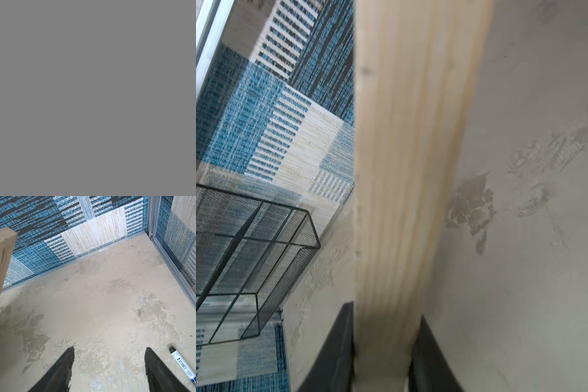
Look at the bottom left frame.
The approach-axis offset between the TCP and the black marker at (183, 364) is 9.1 cm.
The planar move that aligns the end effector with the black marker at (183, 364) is 17.0 cm to the right and 15.9 cm down.
